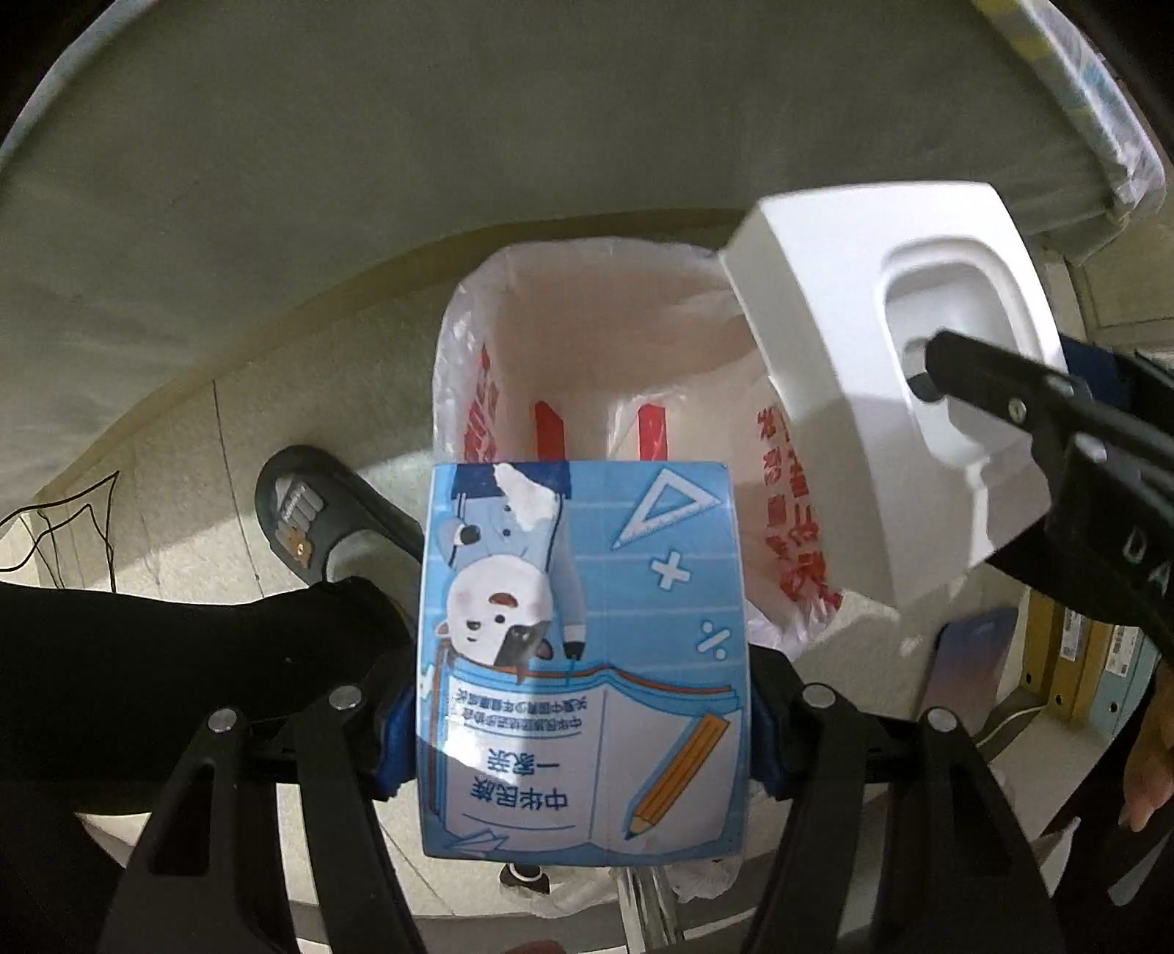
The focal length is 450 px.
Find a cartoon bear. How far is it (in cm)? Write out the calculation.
Position in the image: (499, 605)
Opposite edges: (450, 565), (574, 561)
Span in pixels = √((574 - 450)² + (565 - 561)²) = 124 px
Real span ≈ 2.3 cm
Distance = focal length × real span / span in pixels = 450 × 2.3 / 124 = 8.3 cm
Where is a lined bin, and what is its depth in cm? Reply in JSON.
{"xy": [588, 346], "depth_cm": 31.6}
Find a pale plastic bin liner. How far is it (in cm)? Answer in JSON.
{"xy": [624, 353], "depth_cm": 32.9}
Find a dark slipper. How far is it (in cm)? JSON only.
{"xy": [323, 522], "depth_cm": 35.2}
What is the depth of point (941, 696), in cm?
48.6
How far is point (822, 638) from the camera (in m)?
0.480
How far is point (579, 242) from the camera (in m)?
0.203
